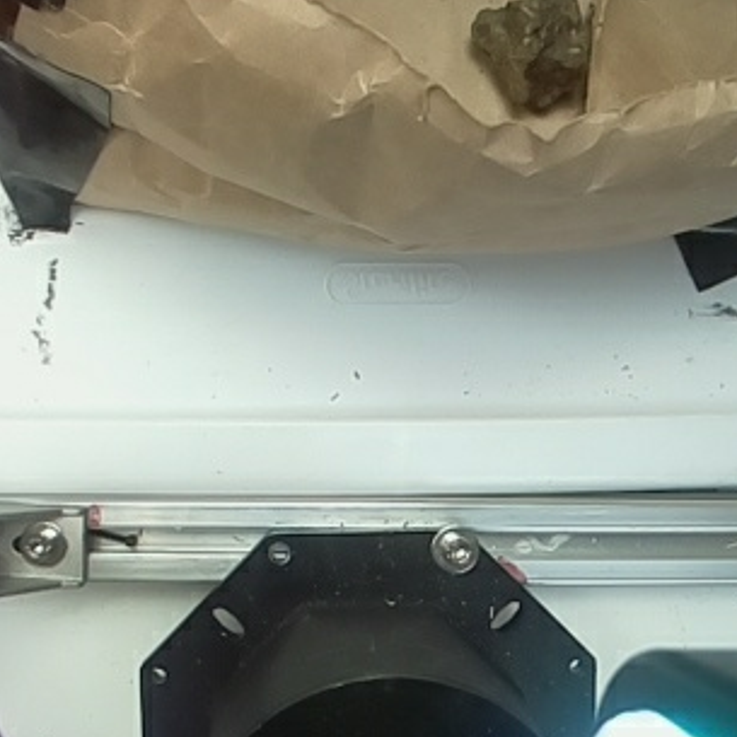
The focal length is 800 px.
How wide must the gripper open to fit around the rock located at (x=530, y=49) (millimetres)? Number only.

35

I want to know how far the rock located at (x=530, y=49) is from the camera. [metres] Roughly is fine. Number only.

0.26

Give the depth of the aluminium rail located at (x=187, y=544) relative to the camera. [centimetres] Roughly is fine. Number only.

28

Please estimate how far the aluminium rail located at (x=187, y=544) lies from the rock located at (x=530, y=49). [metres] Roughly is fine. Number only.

0.20

